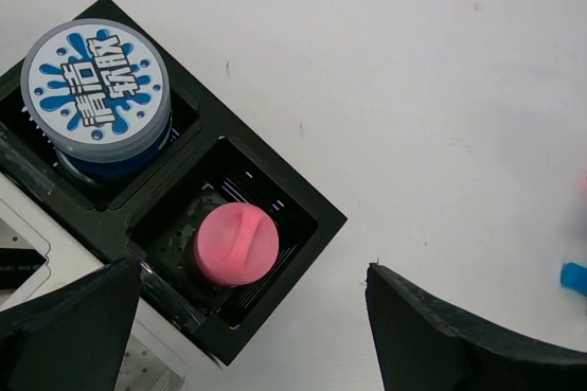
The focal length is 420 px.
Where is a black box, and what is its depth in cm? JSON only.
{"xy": [294, 250], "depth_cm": 24.1}
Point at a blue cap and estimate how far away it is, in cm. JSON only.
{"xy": [582, 278], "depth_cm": 41.5}
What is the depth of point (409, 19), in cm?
43.5
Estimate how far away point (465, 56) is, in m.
0.444
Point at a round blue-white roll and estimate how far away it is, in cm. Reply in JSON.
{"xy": [95, 82], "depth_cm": 18.6}
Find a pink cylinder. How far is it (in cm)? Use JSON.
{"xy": [236, 244], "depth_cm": 19.7}
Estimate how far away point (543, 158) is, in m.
0.447
